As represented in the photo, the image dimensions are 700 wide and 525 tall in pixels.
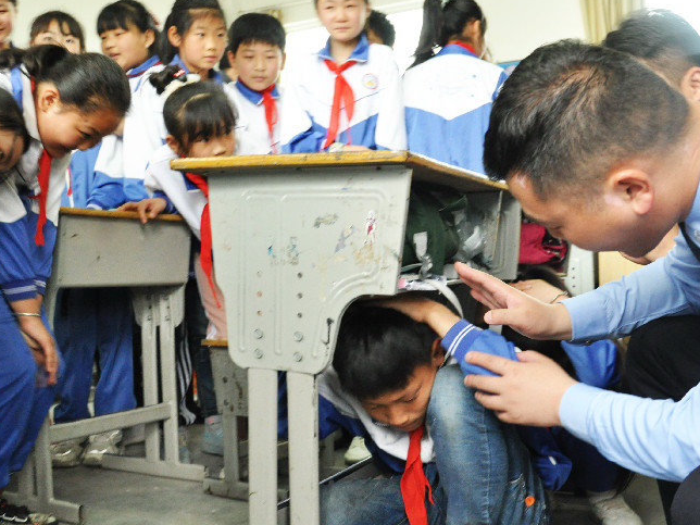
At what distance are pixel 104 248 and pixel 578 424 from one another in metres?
1.42

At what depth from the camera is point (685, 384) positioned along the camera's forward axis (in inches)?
45.9

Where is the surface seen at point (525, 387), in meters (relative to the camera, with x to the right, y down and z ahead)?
(0.26, 0.18, 1.03)

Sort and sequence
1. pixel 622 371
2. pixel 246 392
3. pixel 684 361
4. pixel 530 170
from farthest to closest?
1. pixel 246 392
2. pixel 622 371
3. pixel 684 361
4. pixel 530 170

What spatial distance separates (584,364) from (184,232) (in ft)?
4.16

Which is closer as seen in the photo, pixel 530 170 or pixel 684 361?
pixel 530 170

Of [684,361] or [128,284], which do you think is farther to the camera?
[128,284]

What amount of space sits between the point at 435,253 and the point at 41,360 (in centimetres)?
97

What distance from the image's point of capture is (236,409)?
1.95 m

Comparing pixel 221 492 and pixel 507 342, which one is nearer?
pixel 507 342

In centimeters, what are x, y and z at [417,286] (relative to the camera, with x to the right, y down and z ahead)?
(12, 4, 124)

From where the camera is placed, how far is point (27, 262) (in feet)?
5.52

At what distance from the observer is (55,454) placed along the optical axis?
2440 millimetres

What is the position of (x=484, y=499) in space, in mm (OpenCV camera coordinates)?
(233, 411, 1220)

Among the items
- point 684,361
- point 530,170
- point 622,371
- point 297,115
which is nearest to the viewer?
point 530,170

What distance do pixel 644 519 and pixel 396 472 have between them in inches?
26.7

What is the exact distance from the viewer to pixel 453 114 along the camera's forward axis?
260cm

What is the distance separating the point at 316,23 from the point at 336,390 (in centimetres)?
659

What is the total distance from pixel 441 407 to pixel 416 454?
6.5 inches

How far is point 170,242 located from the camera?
2146mm

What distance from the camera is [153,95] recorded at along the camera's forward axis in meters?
2.66

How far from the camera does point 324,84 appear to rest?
2.57m

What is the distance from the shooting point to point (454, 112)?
2594 mm
